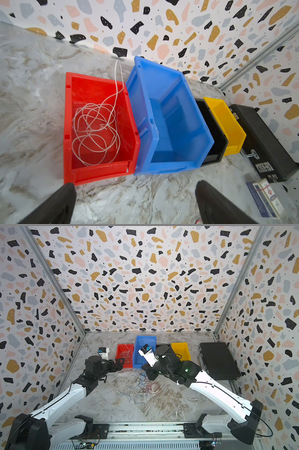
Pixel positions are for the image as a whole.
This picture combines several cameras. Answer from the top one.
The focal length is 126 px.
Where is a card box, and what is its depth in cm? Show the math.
Location: (266, 199)
Edge pixels: (256, 204), (275, 194)
Size in pixels = sqrt((275 - 256)**2 + (204 - 194)**2) = 21 px
Real size ~ 6.6 cm
Distance from the camera = focal length * real size / size in pixels = 126 * 6.6 / 21 = 39.6 cm
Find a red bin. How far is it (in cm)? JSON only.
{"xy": [67, 116], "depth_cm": 19.3}
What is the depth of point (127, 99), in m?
0.265
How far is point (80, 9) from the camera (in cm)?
34.0
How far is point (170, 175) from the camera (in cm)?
30.6
